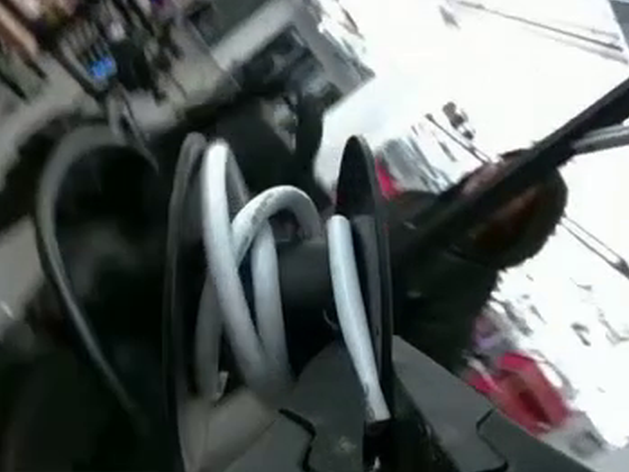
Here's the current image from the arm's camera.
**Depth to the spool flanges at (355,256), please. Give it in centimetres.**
11.3

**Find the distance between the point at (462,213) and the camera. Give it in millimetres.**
745

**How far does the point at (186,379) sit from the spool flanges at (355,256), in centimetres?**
4.2

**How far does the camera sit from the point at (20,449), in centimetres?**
14.3

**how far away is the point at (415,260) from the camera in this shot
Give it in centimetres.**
76.2

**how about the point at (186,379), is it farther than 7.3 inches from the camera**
no

